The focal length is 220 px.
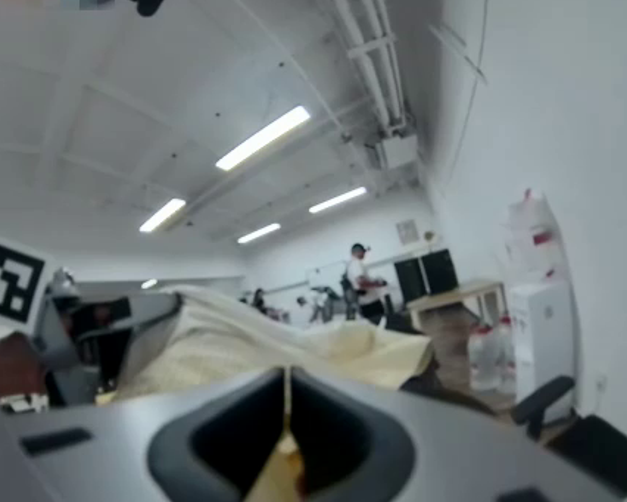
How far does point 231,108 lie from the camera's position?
8.378 ft

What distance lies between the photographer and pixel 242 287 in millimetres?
6406

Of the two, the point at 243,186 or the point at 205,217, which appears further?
the point at 205,217

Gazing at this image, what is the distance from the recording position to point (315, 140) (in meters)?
3.286

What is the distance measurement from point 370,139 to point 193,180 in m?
3.195

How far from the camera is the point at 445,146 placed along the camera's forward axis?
2.416 m

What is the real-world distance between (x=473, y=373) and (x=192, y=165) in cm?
467.2

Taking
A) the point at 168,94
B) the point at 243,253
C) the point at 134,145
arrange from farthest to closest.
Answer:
1. the point at 243,253
2. the point at 134,145
3. the point at 168,94

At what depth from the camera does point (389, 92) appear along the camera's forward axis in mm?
1959

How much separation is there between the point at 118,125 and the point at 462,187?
4.370 m

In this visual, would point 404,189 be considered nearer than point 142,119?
No

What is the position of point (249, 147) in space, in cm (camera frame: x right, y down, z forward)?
(-69.1, -115.6, 228.9)

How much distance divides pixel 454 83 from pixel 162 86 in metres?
2.917

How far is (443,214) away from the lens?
3.850 m

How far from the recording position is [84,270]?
115.94 inches

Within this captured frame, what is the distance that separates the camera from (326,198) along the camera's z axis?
5249 millimetres

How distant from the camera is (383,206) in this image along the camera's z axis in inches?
212.33

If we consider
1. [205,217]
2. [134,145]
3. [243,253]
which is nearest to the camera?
[134,145]

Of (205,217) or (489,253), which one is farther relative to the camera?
(205,217)

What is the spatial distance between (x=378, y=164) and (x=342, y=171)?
1.127 meters

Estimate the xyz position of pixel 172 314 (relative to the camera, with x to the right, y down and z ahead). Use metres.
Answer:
(-0.133, 0.060, 0.182)

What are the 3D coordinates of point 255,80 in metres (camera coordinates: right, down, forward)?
(-0.649, -2.072, 2.260)

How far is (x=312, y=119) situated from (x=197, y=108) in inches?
64.91
